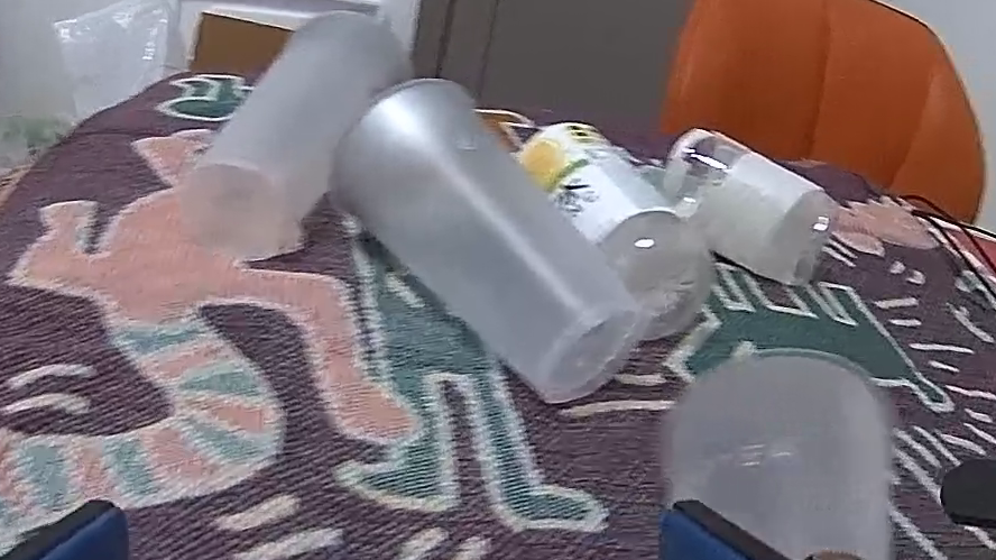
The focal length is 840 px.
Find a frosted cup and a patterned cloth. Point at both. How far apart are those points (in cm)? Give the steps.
Frosted cup: pixel (422, 170), depth: about 36.0 cm
Patterned cloth: pixel (372, 534), depth: about 25.9 cm
Difference in the image plane: about 13.3 cm
Depth difference = 36.0 - 25.9 = 10.1 cm
Distance = sqrt(difference in the image plane^2 + depth difference^2) = sqrt(13.3^2 + 10.1^2) = 16.7 cm
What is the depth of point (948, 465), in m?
0.33
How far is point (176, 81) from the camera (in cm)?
58.1
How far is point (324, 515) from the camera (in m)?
0.26
